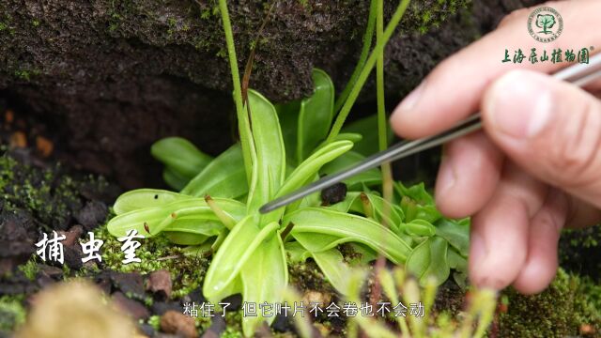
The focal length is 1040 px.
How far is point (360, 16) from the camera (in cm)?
32.6
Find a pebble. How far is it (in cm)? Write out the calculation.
Location: (129, 284)
Endpoints: (110, 272), (145, 294)
Size in pixels = sqrt((145 - 110)**2 + (294 - 272)**2) = 41 px
Actual size ~ 1.2 cm
Depth = focal length * actual size / size in pixels = 1040 * 1.2 / 41 = 30.4 cm
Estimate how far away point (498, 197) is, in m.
0.30
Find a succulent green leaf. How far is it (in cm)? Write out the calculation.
Location: (171, 215)
Endpoints: (107, 225), (243, 205)
Size in pixels = sqrt((243 - 107)**2 + (225 - 205)**2) = 137 px
Actual size ~ 4.1 cm
Depth = focal length * actual size / size in pixels = 1040 * 4.1 / 137 = 31.1 cm
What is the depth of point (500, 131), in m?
0.26
